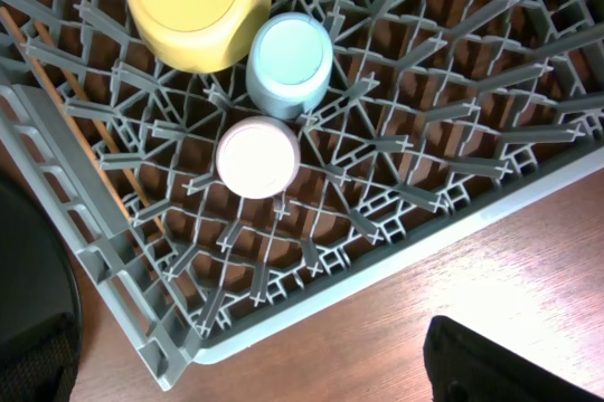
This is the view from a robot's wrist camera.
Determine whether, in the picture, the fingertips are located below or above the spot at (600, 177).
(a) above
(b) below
(b)
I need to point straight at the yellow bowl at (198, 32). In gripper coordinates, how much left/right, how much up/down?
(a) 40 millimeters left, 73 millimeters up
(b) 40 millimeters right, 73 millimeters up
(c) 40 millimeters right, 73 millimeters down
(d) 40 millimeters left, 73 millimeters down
(a)
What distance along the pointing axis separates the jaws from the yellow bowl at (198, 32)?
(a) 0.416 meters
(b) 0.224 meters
(b)
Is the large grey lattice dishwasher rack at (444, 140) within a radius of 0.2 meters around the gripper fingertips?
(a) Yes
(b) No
(b)
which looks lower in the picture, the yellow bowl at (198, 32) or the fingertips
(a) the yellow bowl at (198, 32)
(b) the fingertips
(b)
